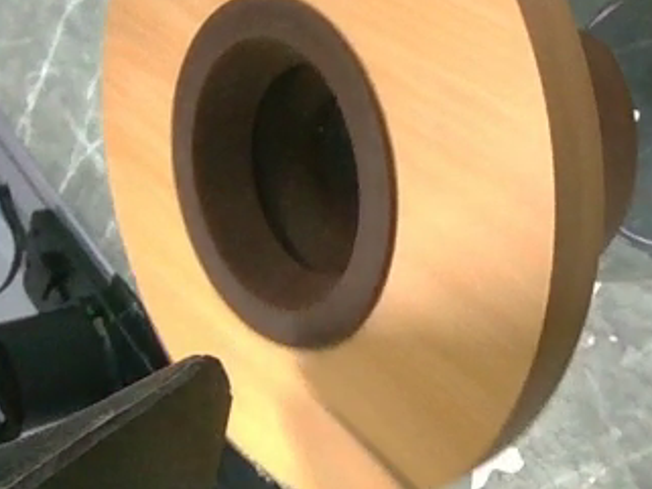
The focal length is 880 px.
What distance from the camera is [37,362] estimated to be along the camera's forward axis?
0.503m

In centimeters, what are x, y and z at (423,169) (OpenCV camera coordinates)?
(1.4, -1.1, 12.8)

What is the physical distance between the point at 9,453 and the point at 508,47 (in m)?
0.077

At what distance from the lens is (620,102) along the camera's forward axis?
0.559 feet

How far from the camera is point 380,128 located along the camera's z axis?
132 millimetres

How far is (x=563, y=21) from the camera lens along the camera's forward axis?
0.373ft

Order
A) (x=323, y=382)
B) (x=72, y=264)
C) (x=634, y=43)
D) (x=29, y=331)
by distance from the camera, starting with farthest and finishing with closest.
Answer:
(x=72, y=264)
(x=29, y=331)
(x=634, y=43)
(x=323, y=382)

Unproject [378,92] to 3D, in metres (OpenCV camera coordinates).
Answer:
(0.008, -0.023, 0.133)

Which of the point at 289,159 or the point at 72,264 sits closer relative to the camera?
the point at 289,159

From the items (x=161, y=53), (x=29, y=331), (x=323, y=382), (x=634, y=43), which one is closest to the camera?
(x=323, y=382)

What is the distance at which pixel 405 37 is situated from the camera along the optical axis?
0.126m

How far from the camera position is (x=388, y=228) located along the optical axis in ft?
0.442

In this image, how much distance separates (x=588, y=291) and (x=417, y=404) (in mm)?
34

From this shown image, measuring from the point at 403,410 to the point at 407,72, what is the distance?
0.174 feet

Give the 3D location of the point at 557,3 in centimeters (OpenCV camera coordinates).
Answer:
(3.1, -3.2, 11.4)

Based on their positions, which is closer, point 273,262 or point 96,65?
point 273,262

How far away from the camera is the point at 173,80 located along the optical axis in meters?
0.176

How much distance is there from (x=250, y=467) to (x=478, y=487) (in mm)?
160

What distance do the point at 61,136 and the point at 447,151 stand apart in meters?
0.474

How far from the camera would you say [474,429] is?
0.423ft

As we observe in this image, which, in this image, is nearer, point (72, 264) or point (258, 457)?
point (258, 457)

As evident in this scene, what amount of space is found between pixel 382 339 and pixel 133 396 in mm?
38

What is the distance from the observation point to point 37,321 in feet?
1.706
